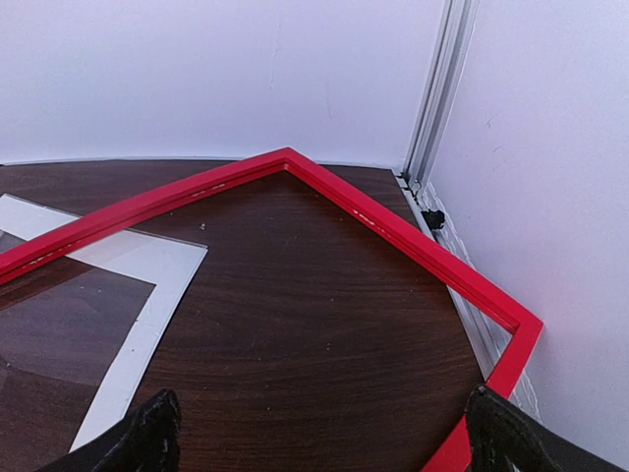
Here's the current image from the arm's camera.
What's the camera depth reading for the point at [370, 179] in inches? 16.0 inches
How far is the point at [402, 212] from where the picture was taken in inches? 14.3 inches
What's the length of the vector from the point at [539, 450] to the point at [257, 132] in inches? 16.9 inches
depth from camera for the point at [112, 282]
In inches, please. 9.2 inches
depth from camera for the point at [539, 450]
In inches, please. 2.1 inches
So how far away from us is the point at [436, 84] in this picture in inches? 14.7 inches
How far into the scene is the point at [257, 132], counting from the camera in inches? 16.5 inches
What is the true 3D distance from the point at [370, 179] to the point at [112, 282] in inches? 12.1 inches
